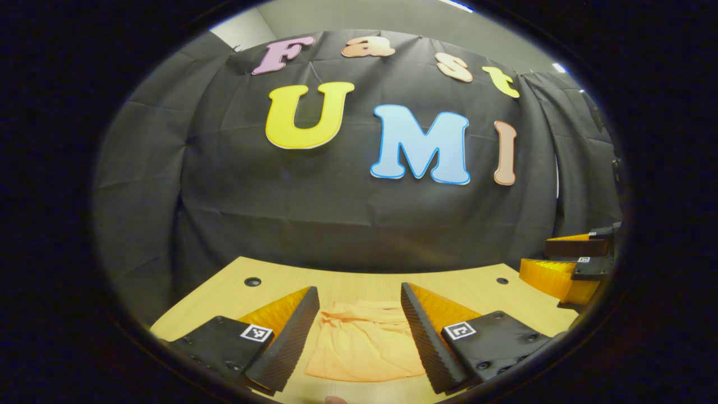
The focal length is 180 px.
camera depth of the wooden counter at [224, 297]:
319 mm.
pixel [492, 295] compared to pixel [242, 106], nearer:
Pixel [492, 295].
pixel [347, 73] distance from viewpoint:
567 mm.
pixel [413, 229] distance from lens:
605 mm.
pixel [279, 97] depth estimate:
557 mm.
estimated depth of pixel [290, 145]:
587 mm.
